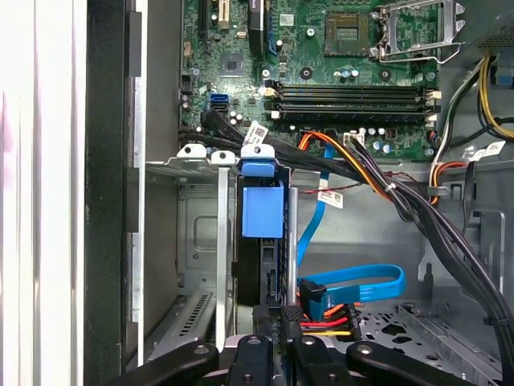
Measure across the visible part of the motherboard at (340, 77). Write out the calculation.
Real size ≈ 24.6 cm
Edges: (181, 72), (437, 81)
Size in pixels = √((437 - 181)² + (81 - 72)²) = 256 px
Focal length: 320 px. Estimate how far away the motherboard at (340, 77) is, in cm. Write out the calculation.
Distance = focal length × real size / size in pixels = 320 × 24.6 / 256 = 30.8 cm
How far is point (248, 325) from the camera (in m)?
0.171
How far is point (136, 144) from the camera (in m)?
0.157
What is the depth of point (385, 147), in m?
0.298
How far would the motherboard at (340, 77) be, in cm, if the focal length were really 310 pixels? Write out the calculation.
Distance = focal length × real size / size in pixels = 310 × 24.6 / 256 = 29.8 cm
